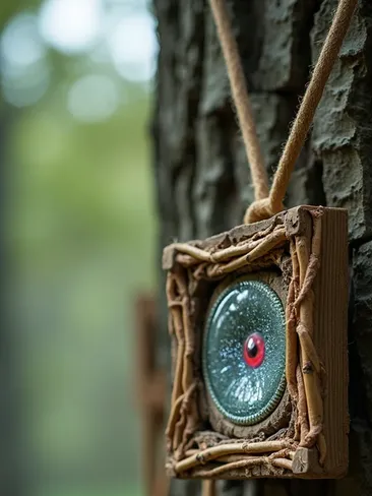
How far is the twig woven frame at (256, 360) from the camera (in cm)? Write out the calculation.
Edge pixels: (287, 209), (285, 478)
Actual size ≈ 11.1 cm
Apparent size = sqrt((287 - 285)^2 + (478 - 209)^2) = 269 px
Focal length ≈ 1880 px
Depth = focal length * actual size / apparent size = 1880 * 11.1 / 269 = 77.6 cm
